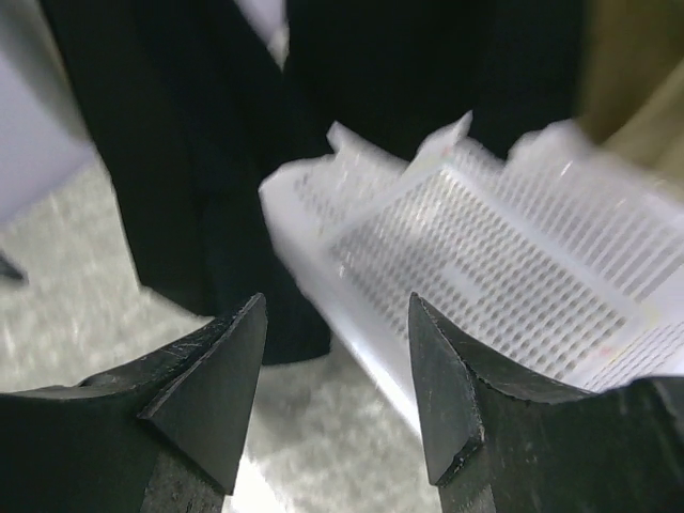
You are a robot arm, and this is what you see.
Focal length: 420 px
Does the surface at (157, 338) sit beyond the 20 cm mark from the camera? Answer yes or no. yes
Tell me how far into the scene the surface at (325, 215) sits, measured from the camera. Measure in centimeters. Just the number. 51.4
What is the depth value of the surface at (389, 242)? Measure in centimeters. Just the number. 47.4
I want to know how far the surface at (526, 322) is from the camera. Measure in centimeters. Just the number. 39.9
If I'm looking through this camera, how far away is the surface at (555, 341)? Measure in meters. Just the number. 0.385
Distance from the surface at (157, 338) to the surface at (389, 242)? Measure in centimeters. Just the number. 28.3
